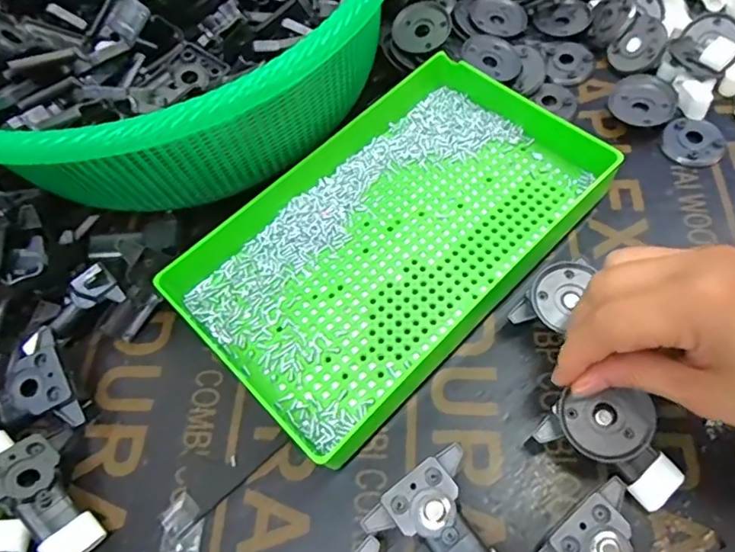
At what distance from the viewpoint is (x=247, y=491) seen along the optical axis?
296 mm

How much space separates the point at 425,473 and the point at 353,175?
19.5 cm

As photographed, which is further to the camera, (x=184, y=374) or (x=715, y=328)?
(x=184, y=374)

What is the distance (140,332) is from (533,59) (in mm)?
328

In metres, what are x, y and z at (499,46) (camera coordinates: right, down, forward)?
(0.096, -0.166, 0.397)

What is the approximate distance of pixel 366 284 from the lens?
331mm

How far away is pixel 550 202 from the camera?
343mm

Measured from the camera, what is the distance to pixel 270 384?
31.0 cm

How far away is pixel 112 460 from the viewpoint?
315 millimetres

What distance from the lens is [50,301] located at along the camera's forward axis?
0.343 meters

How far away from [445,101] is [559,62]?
0.319 ft

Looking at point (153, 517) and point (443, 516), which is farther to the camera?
point (153, 517)

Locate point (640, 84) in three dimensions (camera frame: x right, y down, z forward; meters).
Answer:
(0.194, -0.136, 0.380)

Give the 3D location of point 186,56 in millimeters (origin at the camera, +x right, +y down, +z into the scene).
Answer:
(-112, -136, 353)

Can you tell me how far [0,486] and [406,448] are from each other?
0.201 metres

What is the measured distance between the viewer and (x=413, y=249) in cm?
33.8

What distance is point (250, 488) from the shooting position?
0.974ft

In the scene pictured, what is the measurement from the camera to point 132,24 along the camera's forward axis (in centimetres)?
33.4

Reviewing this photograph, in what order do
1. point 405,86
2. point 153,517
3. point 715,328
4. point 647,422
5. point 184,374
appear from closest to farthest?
point 715,328, point 647,422, point 153,517, point 184,374, point 405,86

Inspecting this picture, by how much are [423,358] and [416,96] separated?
0.637ft

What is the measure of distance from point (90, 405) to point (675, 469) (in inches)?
12.50

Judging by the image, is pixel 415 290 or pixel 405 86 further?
pixel 405 86

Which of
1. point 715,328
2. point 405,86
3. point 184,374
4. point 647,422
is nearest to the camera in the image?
point 715,328
